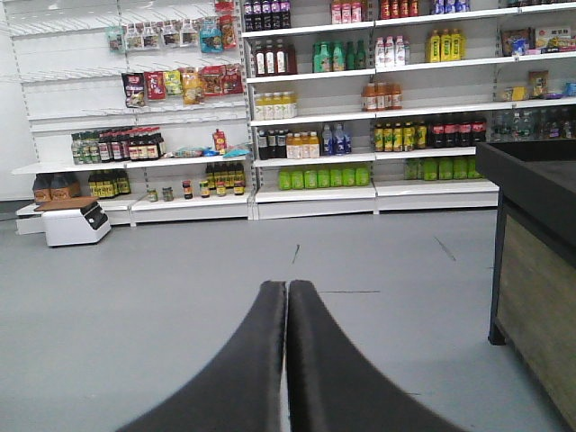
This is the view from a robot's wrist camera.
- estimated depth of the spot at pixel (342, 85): 334 cm
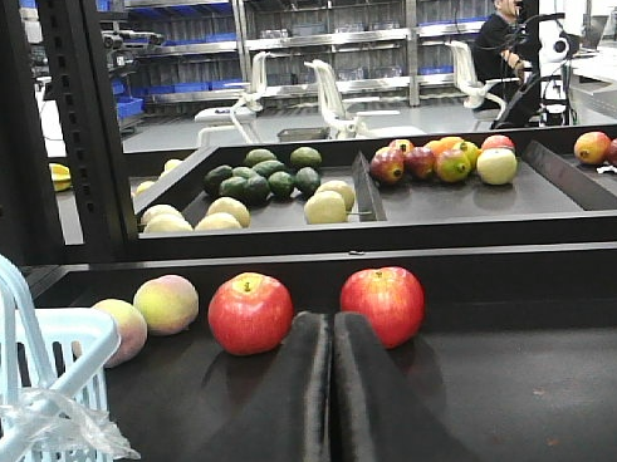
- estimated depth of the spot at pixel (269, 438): 8 cm
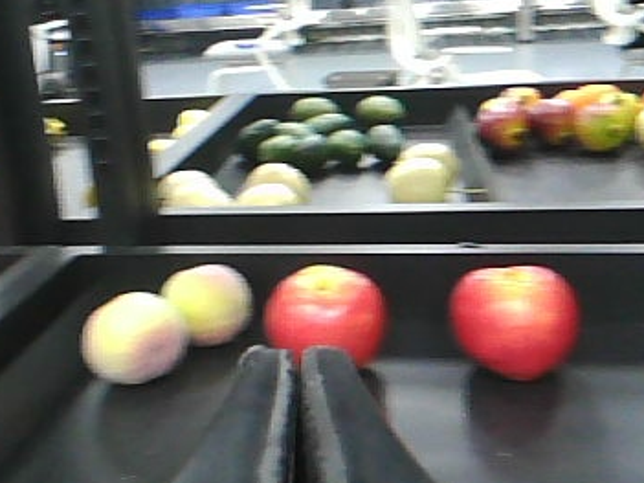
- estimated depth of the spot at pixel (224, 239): 99 cm
